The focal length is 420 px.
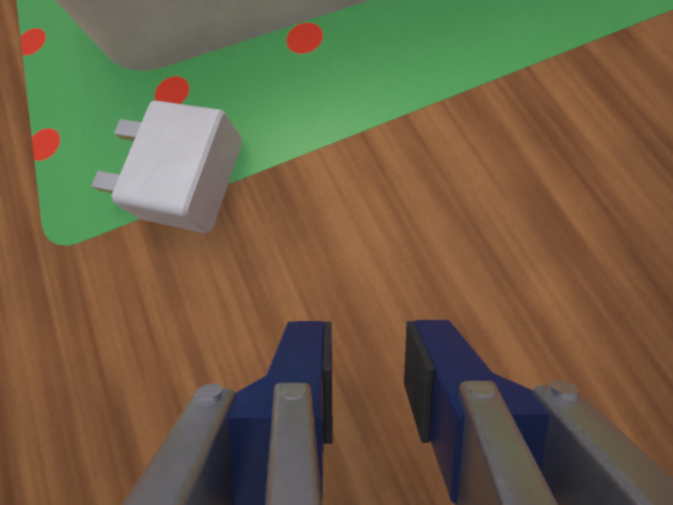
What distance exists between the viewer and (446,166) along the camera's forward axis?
0.485 feet

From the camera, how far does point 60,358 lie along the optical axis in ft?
0.493

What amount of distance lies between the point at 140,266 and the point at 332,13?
12.7 cm

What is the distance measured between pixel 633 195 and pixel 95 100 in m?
0.209

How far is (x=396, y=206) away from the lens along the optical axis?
14.6cm

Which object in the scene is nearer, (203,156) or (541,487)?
(541,487)

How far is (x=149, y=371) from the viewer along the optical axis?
144 mm

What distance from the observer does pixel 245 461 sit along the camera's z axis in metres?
0.076

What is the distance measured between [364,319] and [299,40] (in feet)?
0.384

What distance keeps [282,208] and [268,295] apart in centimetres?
3.2

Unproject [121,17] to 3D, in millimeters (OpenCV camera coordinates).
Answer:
(-79, -86, 156)

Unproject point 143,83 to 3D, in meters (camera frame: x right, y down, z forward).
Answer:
(-0.082, -0.072, 0.180)

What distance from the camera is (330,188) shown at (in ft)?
0.500

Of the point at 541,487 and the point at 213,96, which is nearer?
the point at 541,487

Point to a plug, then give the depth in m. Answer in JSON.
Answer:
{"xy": [175, 165], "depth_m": 0.140}

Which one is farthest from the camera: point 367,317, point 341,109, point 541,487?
point 341,109

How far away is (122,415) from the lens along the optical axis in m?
0.141

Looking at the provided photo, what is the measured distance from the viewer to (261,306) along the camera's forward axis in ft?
0.472
